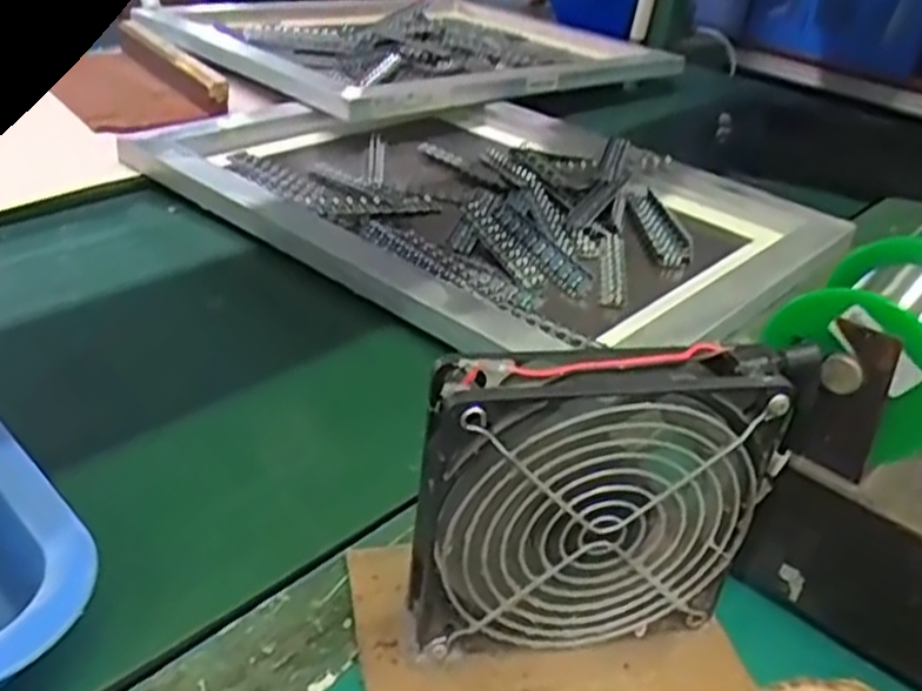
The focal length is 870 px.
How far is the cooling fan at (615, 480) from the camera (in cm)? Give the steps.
Opposite edges: (419, 647), (820, 353)
Real span ~ 17.8 cm
Span in the image = sqrt((820 - 419)**2 + (647 - 353)**2) = 497 px
Depth = focal length * real span / span in the image = 870 * 17.8 / 497 = 31.2 cm
